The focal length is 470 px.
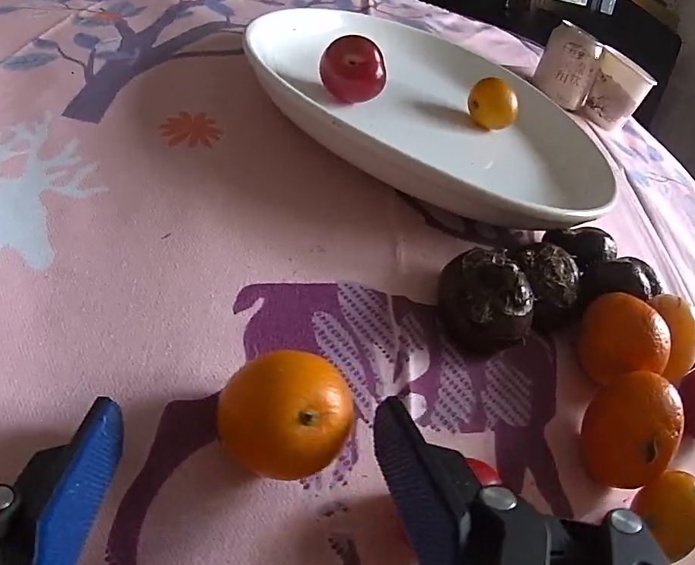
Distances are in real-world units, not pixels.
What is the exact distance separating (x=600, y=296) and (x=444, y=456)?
0.14m

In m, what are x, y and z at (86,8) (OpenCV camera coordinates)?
(-0.214, -0.245, 0.312)

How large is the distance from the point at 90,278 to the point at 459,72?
13.25 inches

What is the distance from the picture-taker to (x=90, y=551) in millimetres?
93

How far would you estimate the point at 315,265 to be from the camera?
0.18 metres

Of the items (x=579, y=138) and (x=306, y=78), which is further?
(x=579, y=138)

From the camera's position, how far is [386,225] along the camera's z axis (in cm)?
21.4

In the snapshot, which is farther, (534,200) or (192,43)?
(192,43)

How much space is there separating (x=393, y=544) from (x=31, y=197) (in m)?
0.19

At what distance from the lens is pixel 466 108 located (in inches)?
13.14

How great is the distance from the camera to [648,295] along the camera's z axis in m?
0.20

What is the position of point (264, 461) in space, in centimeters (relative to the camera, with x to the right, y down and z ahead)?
(-1.9, 4.4, 10.8)

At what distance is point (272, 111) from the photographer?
0.25 metres

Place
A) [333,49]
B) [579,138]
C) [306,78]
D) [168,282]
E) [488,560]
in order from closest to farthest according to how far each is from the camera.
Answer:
[488,560] → [168,282] → [333,49] → [306,78] → [579,138]

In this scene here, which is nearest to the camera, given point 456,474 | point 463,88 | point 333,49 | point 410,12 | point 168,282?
point 456,474

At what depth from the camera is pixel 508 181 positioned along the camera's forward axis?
0.884 ft

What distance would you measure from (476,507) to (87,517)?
77 millimetres

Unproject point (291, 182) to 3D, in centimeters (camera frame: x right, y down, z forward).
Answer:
(-2.5, -4.7, 21.5)

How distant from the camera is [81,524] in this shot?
73 mm

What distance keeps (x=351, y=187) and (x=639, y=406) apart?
0.16 meters

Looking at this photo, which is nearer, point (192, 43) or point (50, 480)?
point (50, 480)

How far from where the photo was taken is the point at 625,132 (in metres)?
0.48

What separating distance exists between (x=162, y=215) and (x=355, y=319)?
0.287 feet
